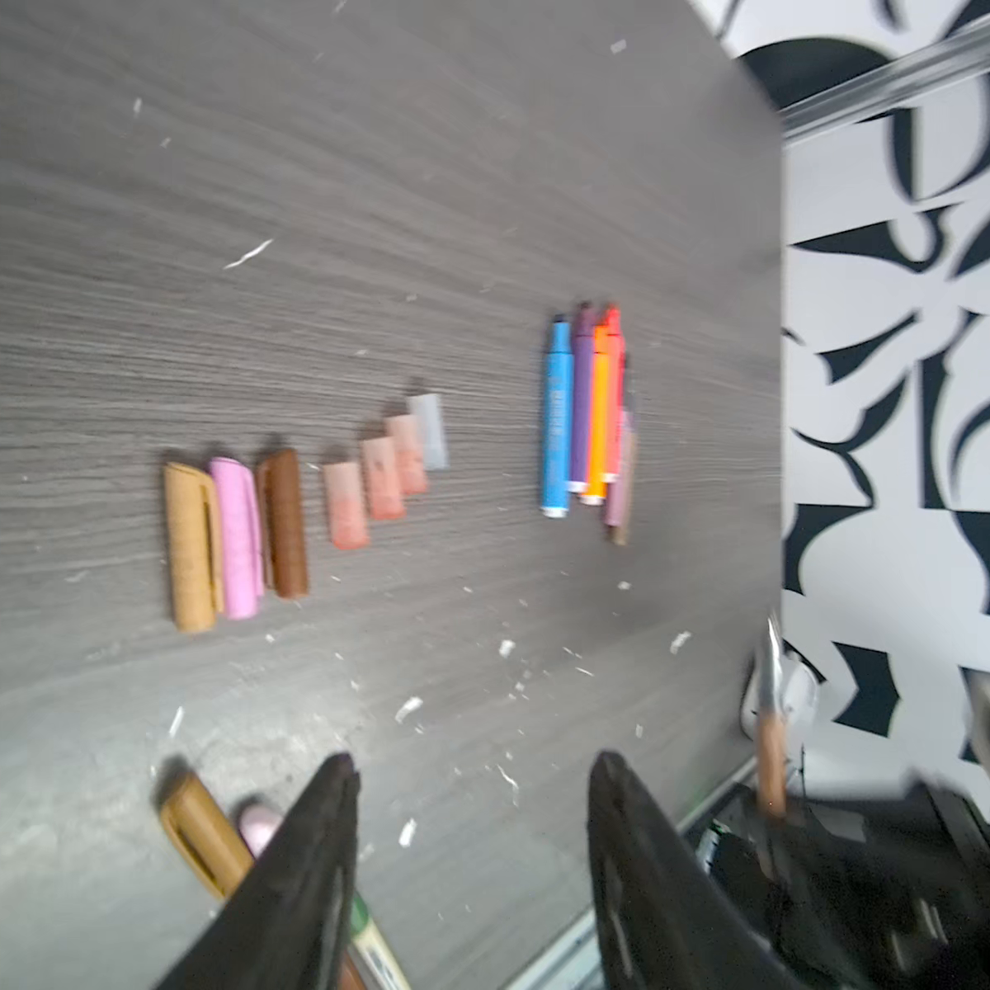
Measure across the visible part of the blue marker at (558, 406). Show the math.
Real size ≈ 12.1 cm
Edges: (555, 517), (561, 317)
Apparent size = √((561 - 555)² + (517 - 317)²) = 200 px
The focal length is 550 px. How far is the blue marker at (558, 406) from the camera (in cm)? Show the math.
Depth = focal length × real size / apparent size = 550 × 12.1 / 200 = 33.3 cm
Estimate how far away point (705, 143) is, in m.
0.537
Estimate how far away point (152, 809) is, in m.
0.204
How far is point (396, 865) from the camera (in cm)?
28.1
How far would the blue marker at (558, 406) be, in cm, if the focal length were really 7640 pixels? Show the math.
Depth = focal length × real size / apparent size = 7640 × 12.1 / 200 = 462.2 cm
